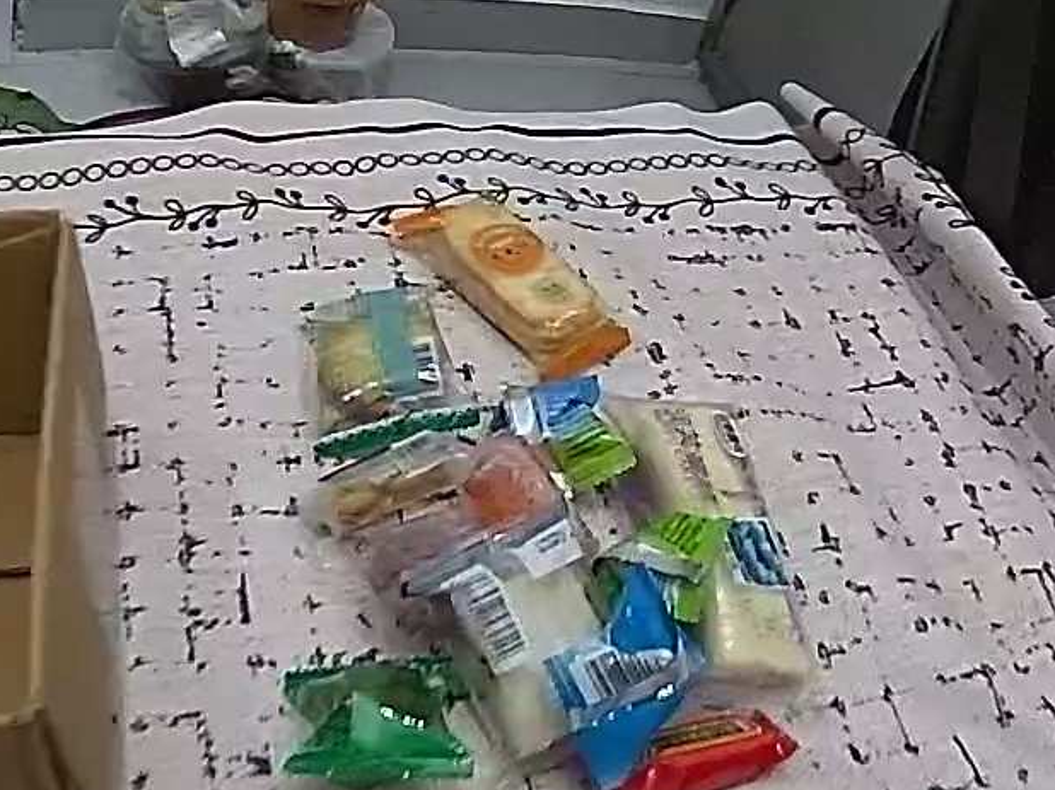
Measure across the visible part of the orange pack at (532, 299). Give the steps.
Physical span ~ 9.8 cm
Edge pixels: (432, 206), (604, 365)
Apparent span = sqrt((604 - 432)**2 + (365 - 206)**2) = 234 px
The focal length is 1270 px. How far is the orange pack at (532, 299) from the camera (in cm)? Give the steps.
Depth = focal length * physical span / apparent span = 1270 * 9.8 / 234 = 53.2 cm
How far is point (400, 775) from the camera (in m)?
0.348
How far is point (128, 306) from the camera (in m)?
0.488
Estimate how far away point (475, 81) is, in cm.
148.1
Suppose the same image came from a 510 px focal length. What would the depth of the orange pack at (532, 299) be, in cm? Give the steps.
Depth = focal length * physical span / apparent span = 510 * 9.8 / 234 = 21.4 cm
